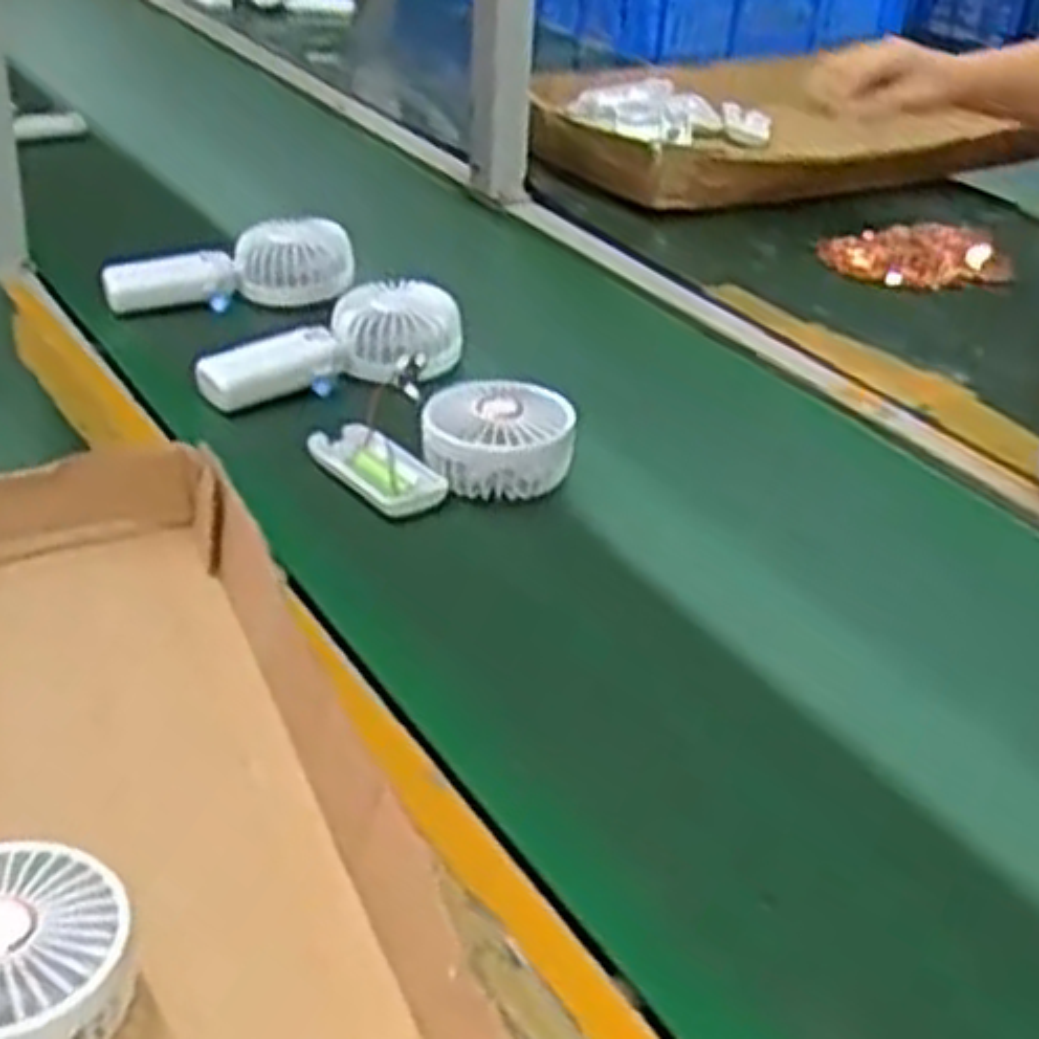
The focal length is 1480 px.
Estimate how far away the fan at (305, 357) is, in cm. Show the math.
Edges: (193, 369), (462, 324)
Physical size ≈ 17.8 cm
Size in the image = √((462 - 193)² + (369 - 324)²) = 273 px
Distance from the camera = focal length · physical size / size in the image = 1480 · 17.8 / 273 = 96.5 cm
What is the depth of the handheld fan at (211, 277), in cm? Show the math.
Edges: (101, 278), (355, 260)
Physical size ≈ 18.6 cm
Size in the image = √((355 - 101)² + (278 - 260)²) = 255 px
Distance from the camera = focal length · physical size / size in the image = 1480 · 18.6 / 255 = 108.0 cm
